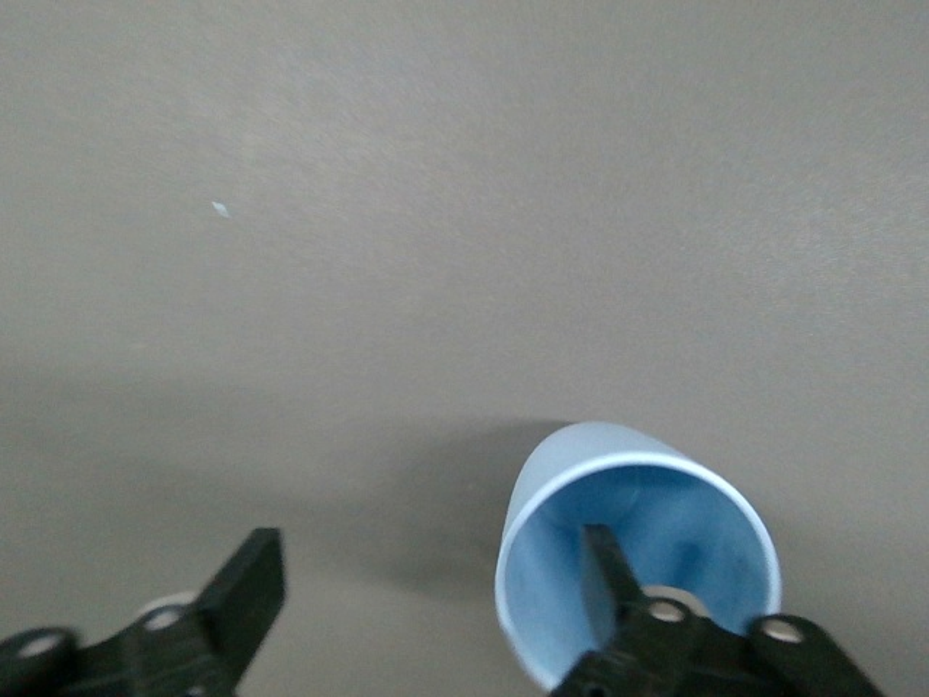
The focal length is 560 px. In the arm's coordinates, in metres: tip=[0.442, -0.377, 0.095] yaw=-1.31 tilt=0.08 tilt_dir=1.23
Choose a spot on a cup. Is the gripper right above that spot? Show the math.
Cup: pixel (581, 465)
Going straight down, the gripper lands at: (461, 477)
Offset right in the image ≈ 0.045 m
Offset up in the image ≈ 0.025 m
Image right, in the arm's axes = (cos(yaw), sin(yaw)) = (cos(-1.31), sin(-1.31)) = (0.258, -0.966)
Image up, in the arm's axes = (-sin(yaw), cos(yaw)) = (0.966, 0.258)
Move = offset right * image right + offset up * image up = 0.045 * (0.258, -0.966) + 0.025 * (0.966, 0.258) = (0.036, -0.037) m
Target = tip + move = (0.442, -0.377) + (0.036, -0.037) = (0.478, -0.414) m
Length of the move = sqrt(0.036^2 + (-0.037)^2) = 0.052 m
Lined up (within 0.02 m)? 0.052 >= 0.02, so no
